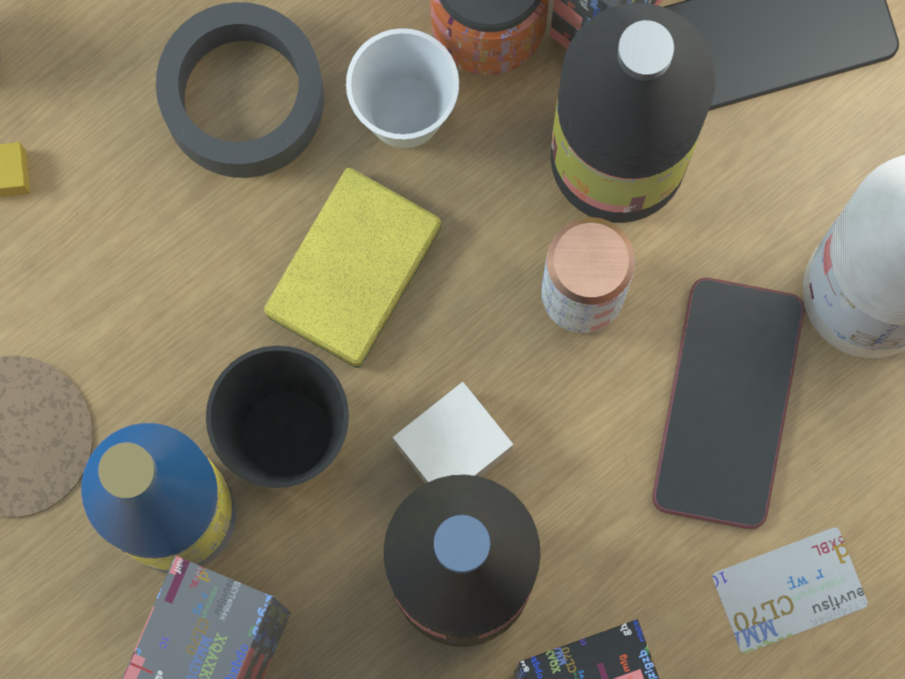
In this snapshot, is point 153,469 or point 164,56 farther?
point 164,56

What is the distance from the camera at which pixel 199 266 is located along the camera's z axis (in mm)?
2028

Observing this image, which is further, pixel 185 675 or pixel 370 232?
pixel 370 232

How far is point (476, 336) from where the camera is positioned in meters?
2.021

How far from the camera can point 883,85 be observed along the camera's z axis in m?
2.042

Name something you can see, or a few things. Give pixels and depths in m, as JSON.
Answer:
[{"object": "card", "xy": [789, 590], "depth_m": 1.998}, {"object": "phone", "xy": [728, 403], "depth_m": 2.007}]

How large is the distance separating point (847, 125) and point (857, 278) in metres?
0.254

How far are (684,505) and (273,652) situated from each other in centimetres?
27.4

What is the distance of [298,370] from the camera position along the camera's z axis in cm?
195.2

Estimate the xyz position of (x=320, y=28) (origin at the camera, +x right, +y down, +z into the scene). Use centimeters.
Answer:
(-8.5, -20.1, 204.8)

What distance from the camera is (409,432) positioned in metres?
1.968

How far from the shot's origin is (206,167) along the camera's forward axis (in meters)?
2.028

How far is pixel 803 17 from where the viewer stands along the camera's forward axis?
2040 millimetres

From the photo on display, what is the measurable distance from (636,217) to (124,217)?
1.077ft

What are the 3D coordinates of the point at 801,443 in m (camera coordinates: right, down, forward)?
(0.221, 0.066, 2.011)

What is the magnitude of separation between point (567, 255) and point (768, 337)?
0.606ft

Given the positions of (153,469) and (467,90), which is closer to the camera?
(153,469)

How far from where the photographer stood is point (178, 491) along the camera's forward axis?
1.785 m
